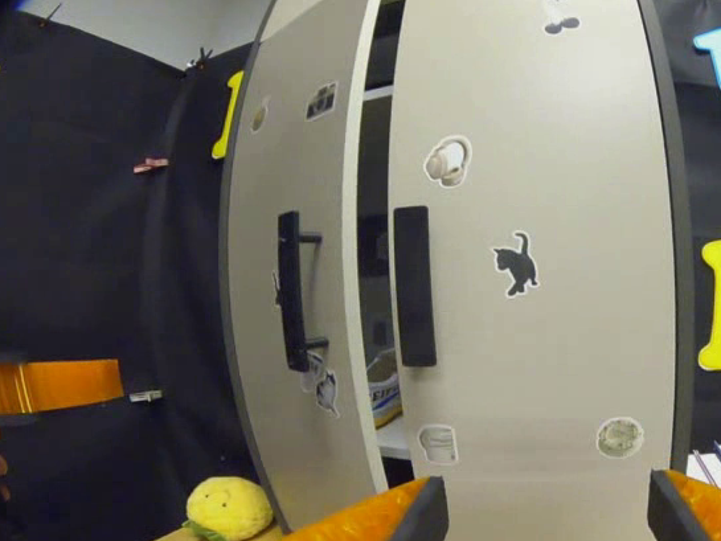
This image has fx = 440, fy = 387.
**How far from the camera would you say the yellow plush toy seen at (229, 508) is? Reply in plain English.**
The camera is separated from the yellow plush toy seen at (229, 508) by 66.6 cm.

**How far from the camera would you say the spot at (421, 435) is? Reply in plain English.**
The camera is separated from the spot at (421, 435) by 36.9 cm.

**How far from the camera would you say the shoe cabinet seen at (536, 519) is? Reply in plain English.**
The camera is separated from the shoe cabinet seen at (536, 519) by 32.8 cm.

**How far from the camera would you say the spot at (400, 279) is? Reply in plain English.**
The camera is separated from the spot at (400, 279) by 34.5 cm.

**How far from the camera would you say the spot at (543, 330) is? Reply in plain English.**
The camera is separated from the spot at (543, 330) by 32.2 cm.

**How far from the camera would you say the spot at (666, 484) is? Reply in plain English.**
The camera is separated from the spot at (666, 484) by 9.2 cm.

